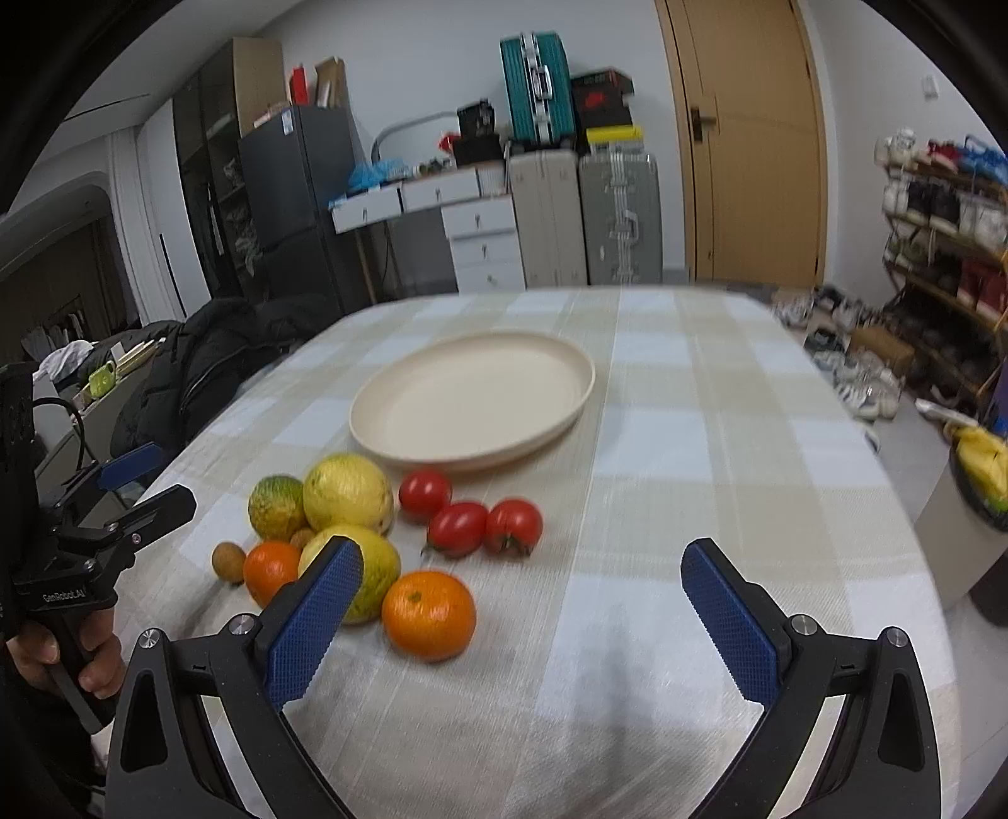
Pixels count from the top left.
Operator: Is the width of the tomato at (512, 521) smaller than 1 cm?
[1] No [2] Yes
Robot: [1]
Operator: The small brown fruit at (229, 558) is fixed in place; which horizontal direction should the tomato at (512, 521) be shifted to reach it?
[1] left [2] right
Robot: [1]
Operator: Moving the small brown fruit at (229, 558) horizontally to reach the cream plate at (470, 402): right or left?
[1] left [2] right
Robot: [2]
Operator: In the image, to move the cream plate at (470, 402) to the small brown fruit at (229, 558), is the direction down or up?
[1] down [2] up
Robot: [1]
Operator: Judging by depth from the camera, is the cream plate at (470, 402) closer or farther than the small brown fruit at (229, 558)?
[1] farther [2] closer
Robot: [1]
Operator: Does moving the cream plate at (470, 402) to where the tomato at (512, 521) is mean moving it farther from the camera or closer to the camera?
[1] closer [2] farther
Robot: [1]
